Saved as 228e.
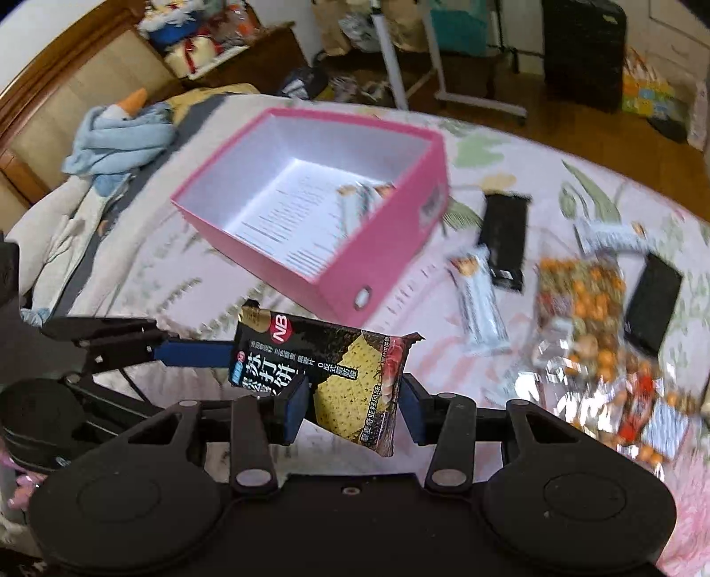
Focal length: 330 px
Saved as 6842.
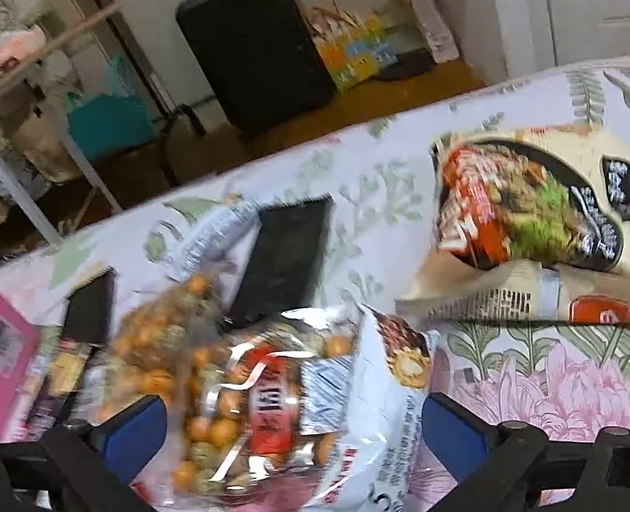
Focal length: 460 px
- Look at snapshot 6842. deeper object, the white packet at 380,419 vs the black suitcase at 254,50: the black suitcase
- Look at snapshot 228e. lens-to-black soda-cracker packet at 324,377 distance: 155 mm
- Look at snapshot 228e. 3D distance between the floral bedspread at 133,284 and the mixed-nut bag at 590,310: 690 mm
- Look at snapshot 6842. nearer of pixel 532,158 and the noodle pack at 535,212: the noodle pack at 535,212
